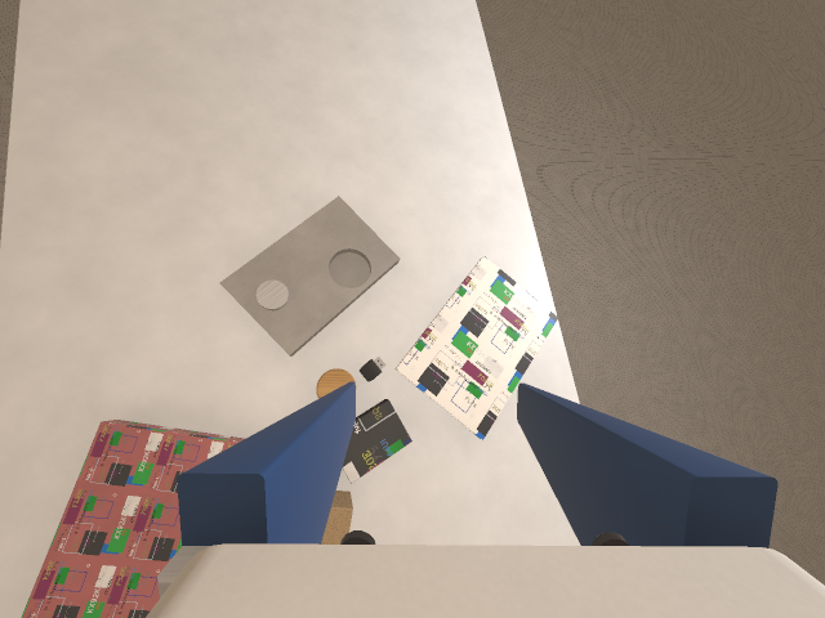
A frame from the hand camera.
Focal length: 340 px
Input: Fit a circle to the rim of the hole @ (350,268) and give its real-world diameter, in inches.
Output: 2.0 in
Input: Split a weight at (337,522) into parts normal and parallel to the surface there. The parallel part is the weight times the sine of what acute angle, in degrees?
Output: 0°
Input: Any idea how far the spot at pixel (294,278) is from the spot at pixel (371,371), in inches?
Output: 5.7 in
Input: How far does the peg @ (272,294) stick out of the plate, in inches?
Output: 0.3 in
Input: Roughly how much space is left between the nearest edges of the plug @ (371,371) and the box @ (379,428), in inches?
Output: 1.1 in
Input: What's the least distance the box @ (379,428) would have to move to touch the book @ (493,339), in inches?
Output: 1.4 in
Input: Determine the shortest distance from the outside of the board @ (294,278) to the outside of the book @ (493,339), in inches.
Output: 3.3 in
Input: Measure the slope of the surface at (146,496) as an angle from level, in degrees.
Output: 0°
